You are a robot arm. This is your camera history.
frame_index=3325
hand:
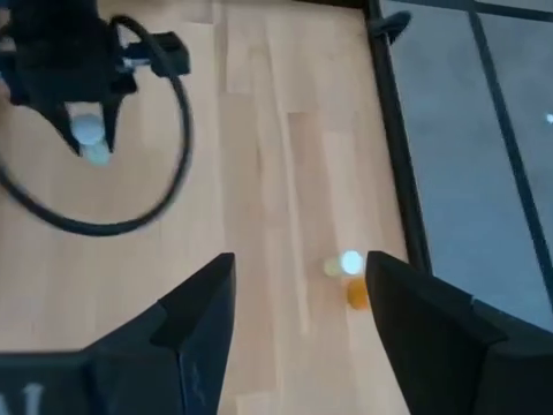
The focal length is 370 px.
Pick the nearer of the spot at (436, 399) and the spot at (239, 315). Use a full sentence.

When the spot at (436, 399) and the spot at (239, 315) are compared by distance to the camera, the closer is the spot at (436, 399).

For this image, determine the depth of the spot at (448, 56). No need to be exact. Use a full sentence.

Seen from the camera, the spot at (448, 56) lies at a depth of 1805 millimetres.

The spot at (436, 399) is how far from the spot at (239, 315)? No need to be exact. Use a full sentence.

distance from the spot at (239, 315) to the spot at (436, 399) is roughly 369 millimetres

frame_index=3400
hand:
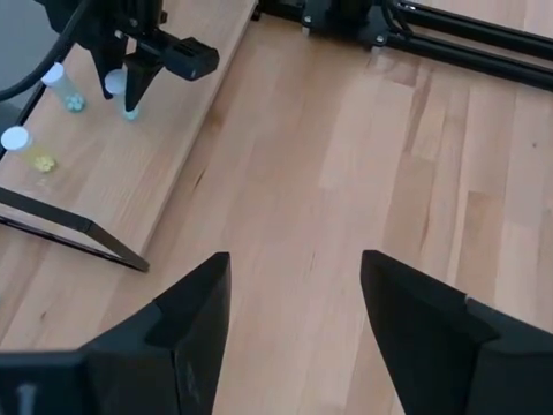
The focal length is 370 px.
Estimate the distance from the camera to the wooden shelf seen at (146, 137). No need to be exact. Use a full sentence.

Looking through the camera, the wooden shelf seen at (146, 137) is about 439 millimetres away.

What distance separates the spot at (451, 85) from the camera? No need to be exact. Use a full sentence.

Judging by eye, the spot at (451, 85) is 541 millimetres from the camera.

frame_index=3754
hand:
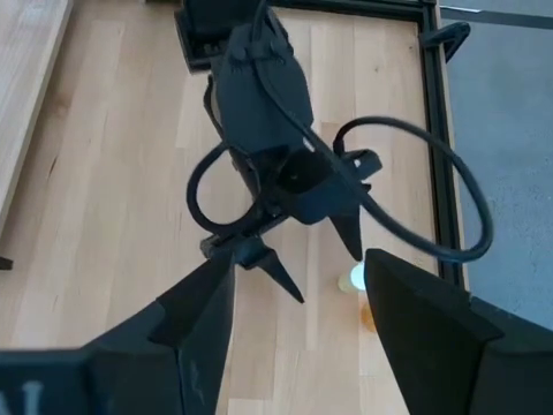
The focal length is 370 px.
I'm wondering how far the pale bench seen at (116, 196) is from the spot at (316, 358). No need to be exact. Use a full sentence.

The actual distance between the spot at (316, 358) and the pale bench seen at (116, 196) is close to 302 millimetres.

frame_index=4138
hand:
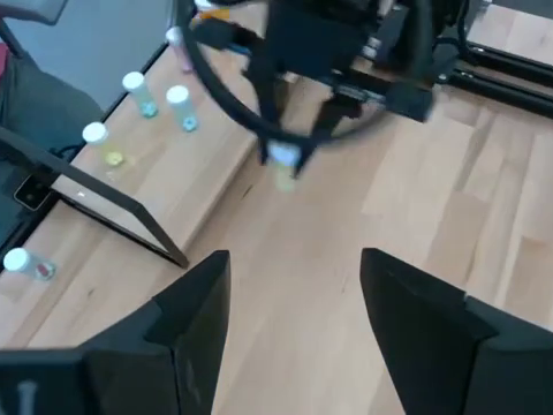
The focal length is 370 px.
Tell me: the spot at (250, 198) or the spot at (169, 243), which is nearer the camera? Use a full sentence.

Comparing the spot at (250, 198) with the spot at (169, 243), the nearer to the camera is the spot at (169, 243).

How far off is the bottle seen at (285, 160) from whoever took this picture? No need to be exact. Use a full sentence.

Seen from the camera, the bottle seen at (285, 160) lies at a depth of 302 millimetres.

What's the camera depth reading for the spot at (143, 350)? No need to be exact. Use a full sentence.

The camera is separated from the spot at (143, 350) by 54 millimetres.

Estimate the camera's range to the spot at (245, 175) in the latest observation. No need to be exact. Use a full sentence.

The photo places the spot at (245, 175) in the latest observation at a depth of 514 millimetres.

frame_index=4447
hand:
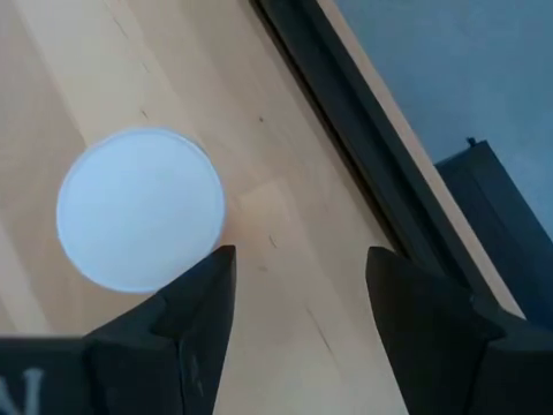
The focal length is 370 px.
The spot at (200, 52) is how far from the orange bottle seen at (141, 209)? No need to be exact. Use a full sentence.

The vector from the orange bottle seen at (141, 209) to the spot at (200, 52) has a length of 108 millimetres.

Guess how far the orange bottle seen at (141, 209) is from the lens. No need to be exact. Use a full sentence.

The z-distance from the camera to the orange bottle seen at (141, 209) is 100 millimetres.

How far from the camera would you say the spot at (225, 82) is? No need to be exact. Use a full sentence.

The distance between the lens and the spot at (225, 82) is 176 millimetres.

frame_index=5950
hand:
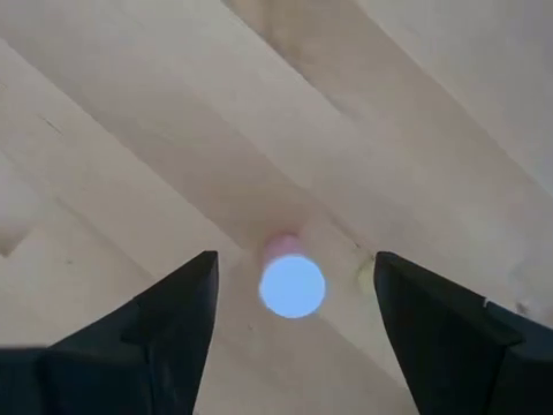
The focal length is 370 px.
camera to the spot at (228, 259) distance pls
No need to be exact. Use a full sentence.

The depth at the spot at (228, 259) is 218 millimetres.

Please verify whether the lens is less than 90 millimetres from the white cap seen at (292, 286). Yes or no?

no

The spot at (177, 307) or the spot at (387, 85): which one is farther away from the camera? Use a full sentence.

Of the spot at (177, 307) and the spot at (387, 85), the one farther from the camera is the spot at (387, 85).

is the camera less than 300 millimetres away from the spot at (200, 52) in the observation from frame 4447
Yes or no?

yes

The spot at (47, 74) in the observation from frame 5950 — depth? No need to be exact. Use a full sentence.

The camera sees the spot at (47, 74) in the observation from frame 5950 at a depth of 204 millimetres.

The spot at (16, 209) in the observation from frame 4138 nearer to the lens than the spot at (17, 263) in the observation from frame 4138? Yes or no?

no

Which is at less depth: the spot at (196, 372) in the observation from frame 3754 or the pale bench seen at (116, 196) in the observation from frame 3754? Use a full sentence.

Of the spot at (196, 372) in the observation from frame 3754 and the pale bench seen at (116, 196) in the observation from frame 3754, the camera is closer to the spot at (196, 372) in the observation from frame 3754.

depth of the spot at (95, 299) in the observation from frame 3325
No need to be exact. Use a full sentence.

The camera sees the spot at (95, 299) in the observation from frame 3325 at a depth of 387 millimetres.

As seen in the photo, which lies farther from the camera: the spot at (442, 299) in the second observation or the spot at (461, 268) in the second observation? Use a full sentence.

Of the spot at (442, 299) in the second observation and the spot at (461, 268) in the second observation, the one farther from the camera is the spot at (461, 268) in the second observation.

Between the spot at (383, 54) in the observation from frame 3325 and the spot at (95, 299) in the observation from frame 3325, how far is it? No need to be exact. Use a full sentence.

In the real scene, the spot at (95, 299) in the observation from frame 3325 and the spot at (383, 54) in the observation from frame 3325 are separated by 516 millimetres, point to point.

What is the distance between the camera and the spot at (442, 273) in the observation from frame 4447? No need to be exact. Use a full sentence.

In camera coordinates, the spot at (442, 273) in the observation from frame 4447 has a depth of 154 millimetres.

